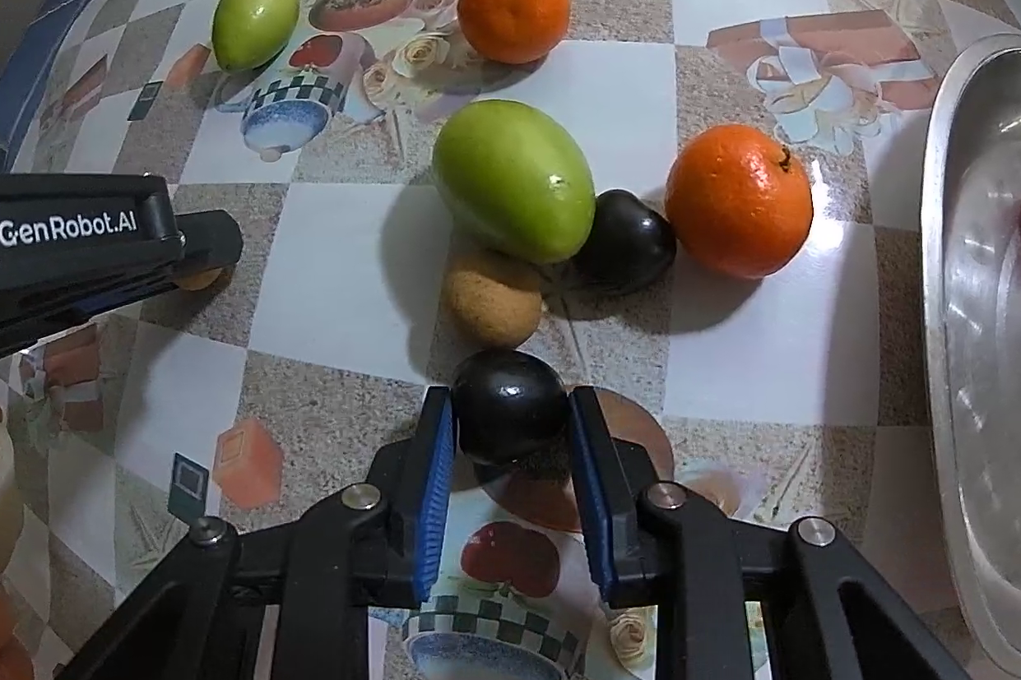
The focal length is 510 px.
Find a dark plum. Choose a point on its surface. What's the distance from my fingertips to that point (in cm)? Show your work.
Where the fingertips would meet: at (509, 411), depth ≈ 12.9 cm
Dark plum: at (508, 417), depth ≈ 11.2 cm
Forward = object depth - fingertip depth = 11.2 - 12.9 = -1.7 cm
Right of the fingertips ≈ 0.0 cm
Down from the fingertips ≈ -0.3 cm
Distance = sqrt(forward^2 + right^2 + down^2) = sqrt((-1.7)^2 + 0.0^2 + (-0.3)^2) = 1.7 cm
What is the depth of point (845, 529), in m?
0.104
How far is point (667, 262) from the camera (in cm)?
12.6
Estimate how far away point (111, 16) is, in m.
0.255
